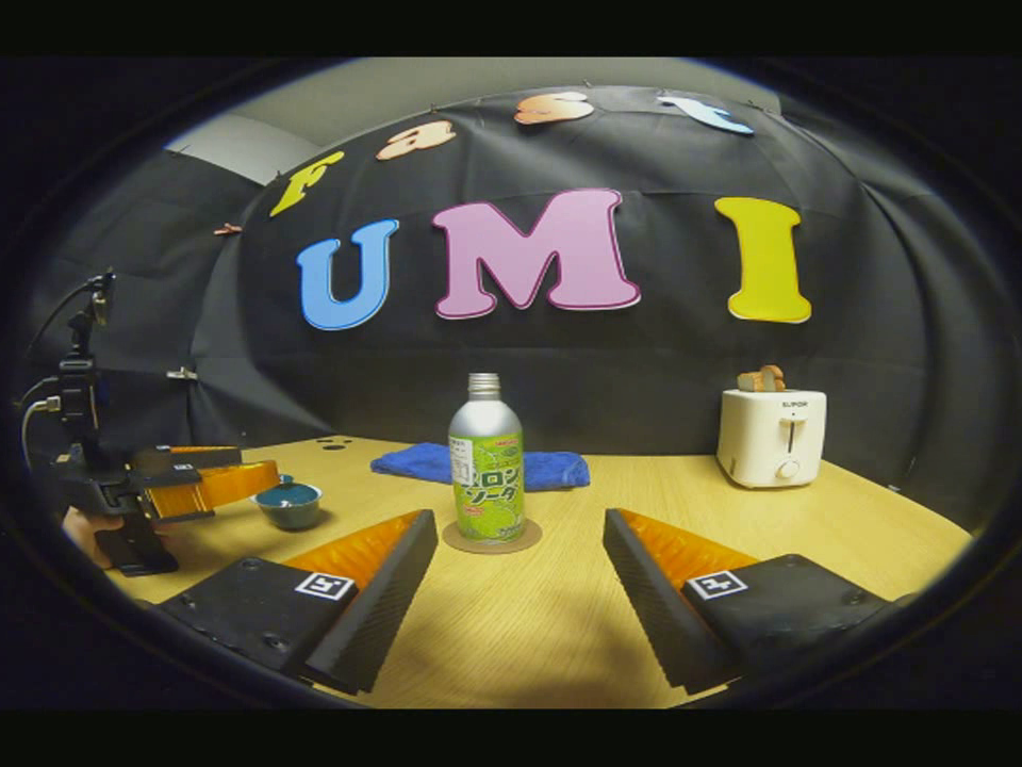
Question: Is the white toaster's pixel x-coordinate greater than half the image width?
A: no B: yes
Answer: B

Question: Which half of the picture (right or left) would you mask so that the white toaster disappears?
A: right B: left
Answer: A

